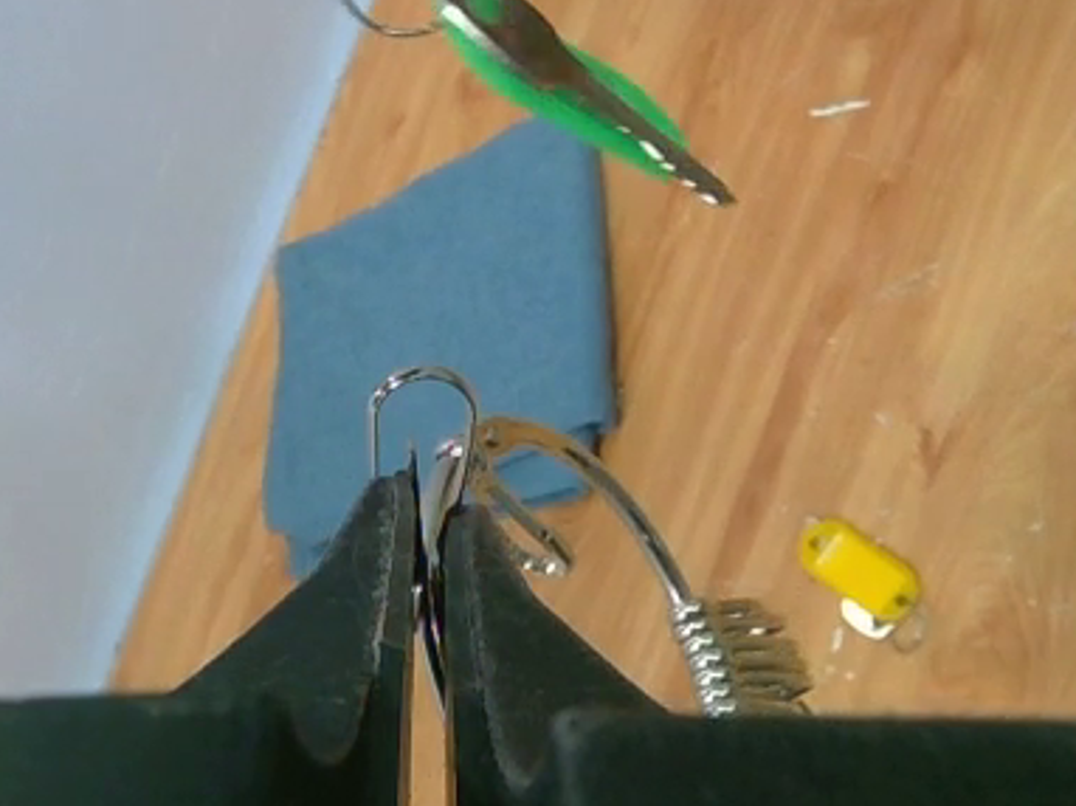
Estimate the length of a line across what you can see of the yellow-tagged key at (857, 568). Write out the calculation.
Actual size ~ 4.8 cm
Edges: (803, 532), (915, 607)
Size in the image = sqrt((915 - 803)**2 + (607 - 532)**2) = 135 px
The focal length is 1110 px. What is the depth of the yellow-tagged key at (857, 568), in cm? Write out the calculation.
Distance from the camera = focal length * actual size / size in the image = 1110 * 4.8 / 135 = 39.5 cm
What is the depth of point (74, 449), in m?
0.76
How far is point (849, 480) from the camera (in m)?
0.41
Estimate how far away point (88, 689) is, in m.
0.81
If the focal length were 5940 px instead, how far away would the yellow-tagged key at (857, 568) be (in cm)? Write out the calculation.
Distance from the camera = focal length * actual size / size in the image = 5940 * 4.8 / 135 = 211.2 cm
